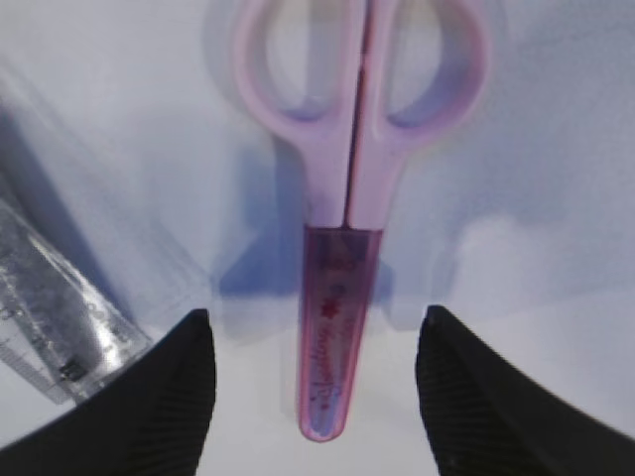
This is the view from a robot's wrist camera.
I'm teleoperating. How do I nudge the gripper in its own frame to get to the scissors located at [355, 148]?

0.9 cm right, 4.3 cm up, 0.6 cm forward

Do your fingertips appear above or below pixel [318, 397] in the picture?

Above

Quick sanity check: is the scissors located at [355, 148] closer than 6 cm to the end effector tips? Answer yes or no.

Yes

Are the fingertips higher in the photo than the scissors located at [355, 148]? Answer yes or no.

No

